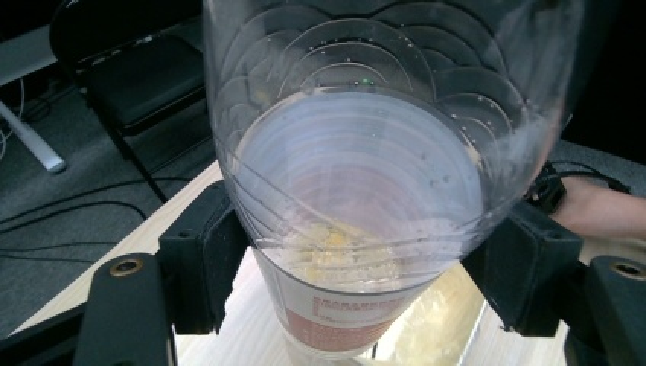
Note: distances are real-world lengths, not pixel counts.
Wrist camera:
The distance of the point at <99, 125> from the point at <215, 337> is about 164cm.
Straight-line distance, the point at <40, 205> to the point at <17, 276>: 32cm.
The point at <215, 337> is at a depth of 38cm.
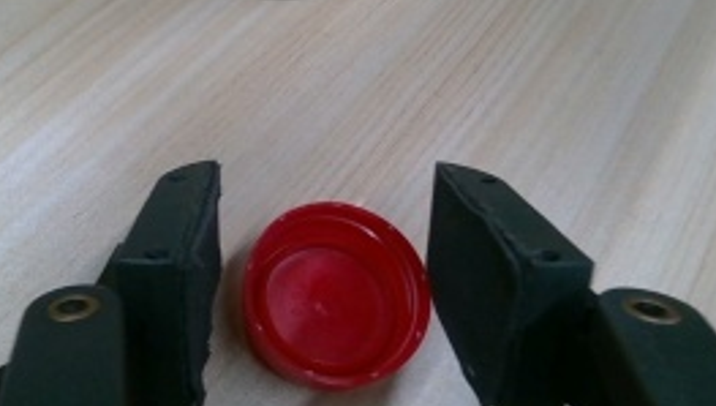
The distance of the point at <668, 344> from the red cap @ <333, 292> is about 6cm.
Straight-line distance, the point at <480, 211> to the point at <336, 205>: 4cm.
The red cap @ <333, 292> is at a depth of 11cm.
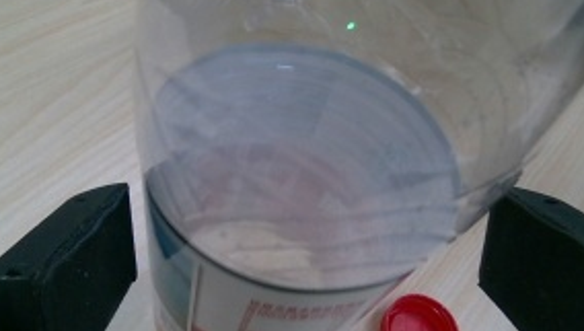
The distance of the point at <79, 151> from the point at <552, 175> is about 28cm.
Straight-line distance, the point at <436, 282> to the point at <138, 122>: 18cm.
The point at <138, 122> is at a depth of 25cm.
